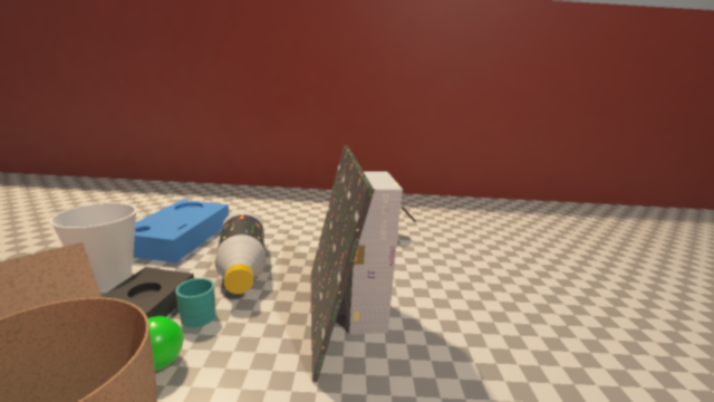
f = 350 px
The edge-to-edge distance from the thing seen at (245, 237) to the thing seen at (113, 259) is 95 mm.
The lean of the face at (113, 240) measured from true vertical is 10°.
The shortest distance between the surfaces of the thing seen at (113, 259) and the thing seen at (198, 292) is 102 mm.
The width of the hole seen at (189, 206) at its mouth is 43 mm.
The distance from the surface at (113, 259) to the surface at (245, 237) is 146 mm.
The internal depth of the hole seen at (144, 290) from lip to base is 8 mm.
